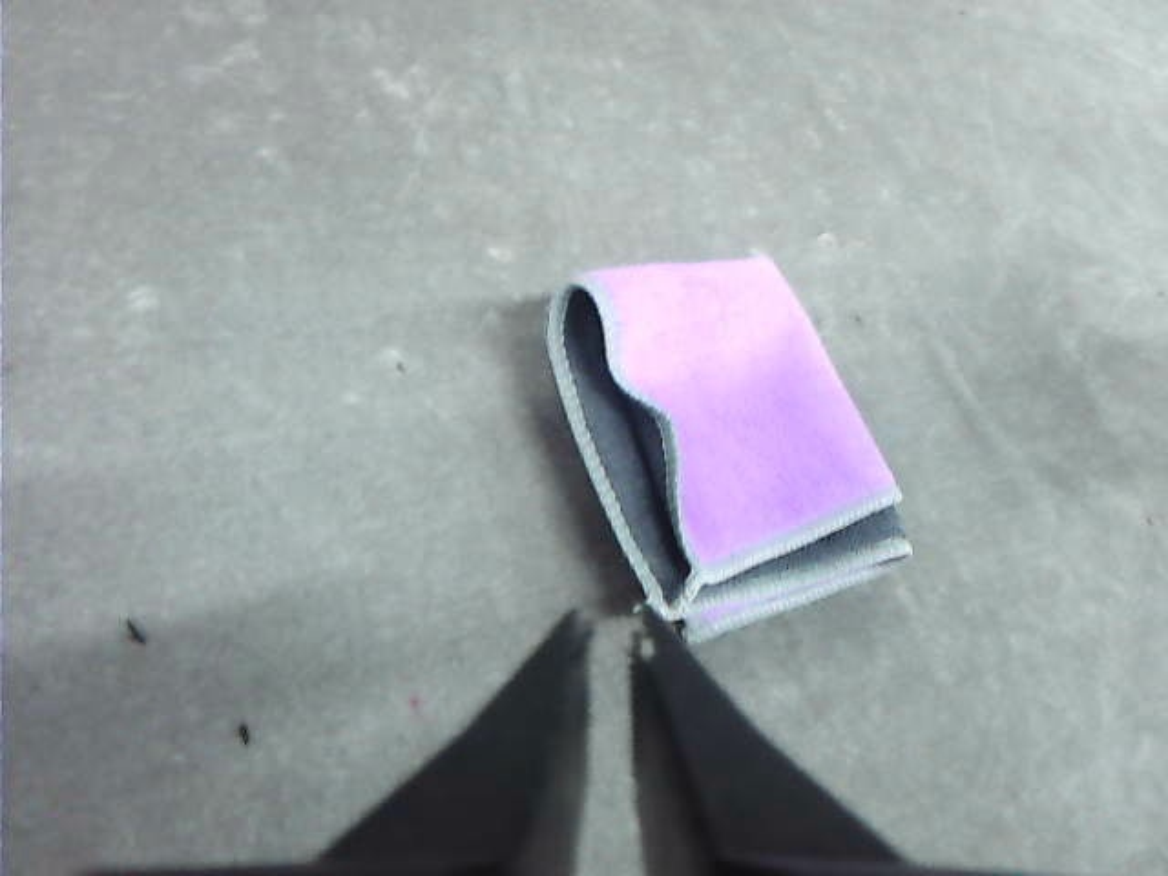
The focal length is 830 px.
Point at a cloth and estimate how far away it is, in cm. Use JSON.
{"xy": [743, 482], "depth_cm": 28.8}
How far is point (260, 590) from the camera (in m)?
0.234
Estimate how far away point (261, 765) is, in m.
0.214
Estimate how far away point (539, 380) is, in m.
0.305
